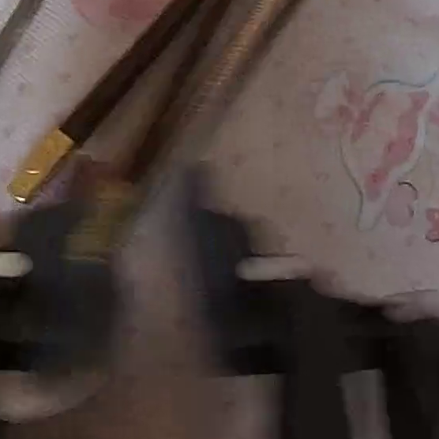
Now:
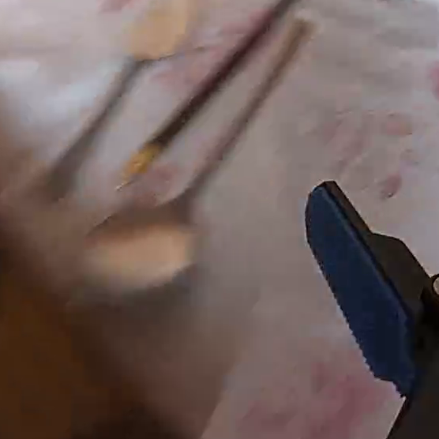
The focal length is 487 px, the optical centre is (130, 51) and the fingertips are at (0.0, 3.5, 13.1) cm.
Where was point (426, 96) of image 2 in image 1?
out of view
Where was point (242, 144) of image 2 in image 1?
[228, 128]
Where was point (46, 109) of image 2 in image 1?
out of view
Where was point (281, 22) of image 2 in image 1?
out of view
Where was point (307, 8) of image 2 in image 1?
out of view
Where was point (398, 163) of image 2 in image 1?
out of view
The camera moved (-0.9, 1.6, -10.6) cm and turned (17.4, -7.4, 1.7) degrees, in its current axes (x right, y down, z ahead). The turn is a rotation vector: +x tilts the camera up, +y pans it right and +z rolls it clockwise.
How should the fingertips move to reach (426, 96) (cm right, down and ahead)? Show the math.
In image 1: out of view, so can't triangulate
Depth: about 21.8 cm
Right of the camera: about 15.4 cm
Down from the camera: about 2.3 cm
From the fingertips = (right, down, depth) - fingertips = (15.4, 2.3, 21.8) - (0.0, 3.5, 13.1) = (15.4, -1.2, 8.7) cm
Is that point where the fingertips would close? no
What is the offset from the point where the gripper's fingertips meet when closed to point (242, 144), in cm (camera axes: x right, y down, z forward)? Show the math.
In image 1: (228, 128)
Lens distortion: small
Corrected for the turn = (228, 128) rotated by (-17.4, 7.4, -1.7) degrees = (315, 295)
Parallax in y = 295 - 144 = 151 px
Pixels from centre = 295 - 51 = 244 px
Depth = (focal length * move down - pixels from centre * move ahead) / parallax = (487 * 1.6 - 244 * (-10.6)) / 151 = (779.2 - (-2586.4)) / 151 = 3365.6 / 151 = 22.3 cm
Right of the camera: about 5.3 cm
Down from the camera: about 4.4 cm
From the fingertips = (right, down, depth) - fingertips = (5.3, 4.4, 22.3) - (0.0, 3.5, 13.1) = (5.3, 0.9, 9.2) cm
Is that point where the fingertips would close? no
